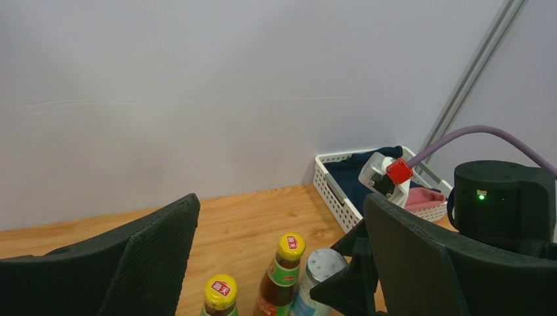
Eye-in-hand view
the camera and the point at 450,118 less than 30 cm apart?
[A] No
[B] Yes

A

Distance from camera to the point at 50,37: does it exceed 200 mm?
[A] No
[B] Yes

B

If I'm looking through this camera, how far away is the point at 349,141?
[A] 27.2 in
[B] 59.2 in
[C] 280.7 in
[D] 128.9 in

A

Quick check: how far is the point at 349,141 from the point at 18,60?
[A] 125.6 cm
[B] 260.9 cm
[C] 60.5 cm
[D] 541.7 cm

C

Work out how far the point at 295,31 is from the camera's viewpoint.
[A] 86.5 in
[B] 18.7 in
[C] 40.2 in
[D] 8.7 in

B

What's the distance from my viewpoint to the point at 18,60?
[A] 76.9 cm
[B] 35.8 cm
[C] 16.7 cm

B

